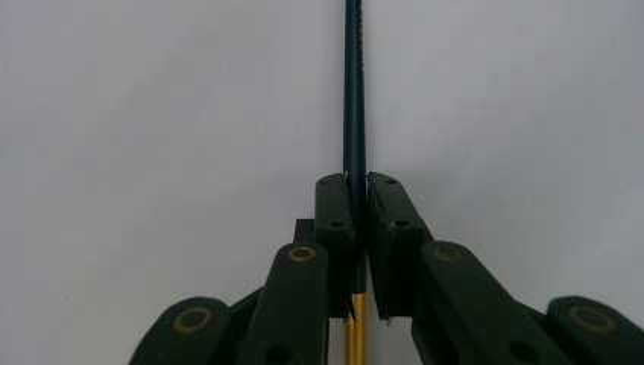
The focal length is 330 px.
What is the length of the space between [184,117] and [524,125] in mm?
120

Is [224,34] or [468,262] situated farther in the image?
[224,34]

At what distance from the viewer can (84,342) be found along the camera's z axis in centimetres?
11.9

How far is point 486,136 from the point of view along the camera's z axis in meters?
0.113

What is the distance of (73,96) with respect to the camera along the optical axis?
0.407ft

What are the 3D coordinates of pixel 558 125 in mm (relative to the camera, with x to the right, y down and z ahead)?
(80, -19, 111)

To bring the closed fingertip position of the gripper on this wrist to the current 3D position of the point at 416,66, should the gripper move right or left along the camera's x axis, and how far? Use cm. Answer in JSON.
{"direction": "right", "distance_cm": 2.4}

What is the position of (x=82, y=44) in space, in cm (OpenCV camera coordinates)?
(-9.2, -5.3, 12.5)

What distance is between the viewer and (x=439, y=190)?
0.113 meters

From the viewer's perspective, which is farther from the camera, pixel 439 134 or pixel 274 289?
pixel 439 134

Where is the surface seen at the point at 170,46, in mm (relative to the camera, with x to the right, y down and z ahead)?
(-57, -51, 123)

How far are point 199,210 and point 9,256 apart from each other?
0.246 feet

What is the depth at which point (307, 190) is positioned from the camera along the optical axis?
116 millimetres

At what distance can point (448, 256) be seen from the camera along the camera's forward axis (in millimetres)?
69

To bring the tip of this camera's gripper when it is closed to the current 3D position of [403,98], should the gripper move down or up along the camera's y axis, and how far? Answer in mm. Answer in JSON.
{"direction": "up", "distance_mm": 37}

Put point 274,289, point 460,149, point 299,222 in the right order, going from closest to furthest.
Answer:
1. point 274,289
2. point 299,222
3. point 460,149

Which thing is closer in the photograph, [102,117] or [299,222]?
[299,222]

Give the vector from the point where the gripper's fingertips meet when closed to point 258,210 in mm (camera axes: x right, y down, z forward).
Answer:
(-32, 2, 3)

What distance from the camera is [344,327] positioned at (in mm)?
90

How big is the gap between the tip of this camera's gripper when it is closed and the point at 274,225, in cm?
2.8

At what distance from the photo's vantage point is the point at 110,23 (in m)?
0.125

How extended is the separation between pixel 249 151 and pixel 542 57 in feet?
0.351

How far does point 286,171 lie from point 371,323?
0.186 ft

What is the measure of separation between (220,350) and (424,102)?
0.098 m

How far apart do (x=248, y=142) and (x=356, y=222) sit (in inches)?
2.03

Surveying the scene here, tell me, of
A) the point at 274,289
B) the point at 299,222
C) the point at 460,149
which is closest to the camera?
the point at 274,289

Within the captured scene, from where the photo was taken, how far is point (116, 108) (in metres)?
0.123
